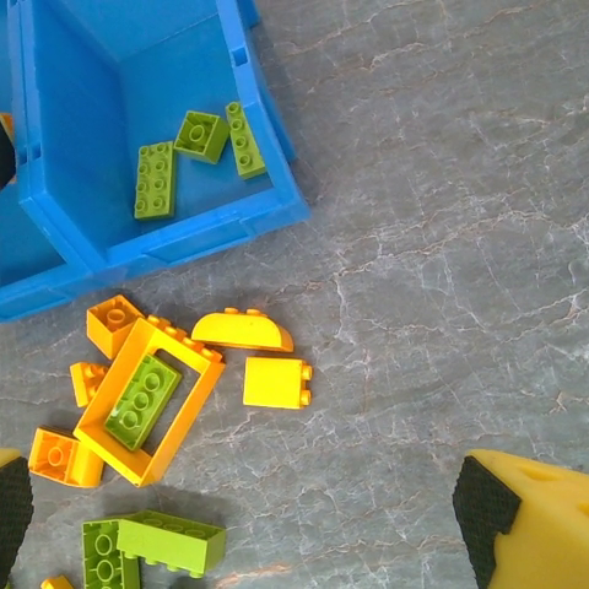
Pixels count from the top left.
Should I advise someone starting from the small orange block seen at [59, 459] to search to the right in the image for the orange frame brick seen at [152, 334]?
Yes.
From the camera's view, is the claim 'the orange frame brick seen at [152, 334] is not left of the small orange block seen at [59, 459]' mistaken?
No.
Which direction, right or left, would you tug the green brick seen at [139, 408] to get it farther from the middle of the image?
Left.
Where, right or left, would the green brick seen at [139, 408] be in a top-bottom flipped copy of the picture?
Left.
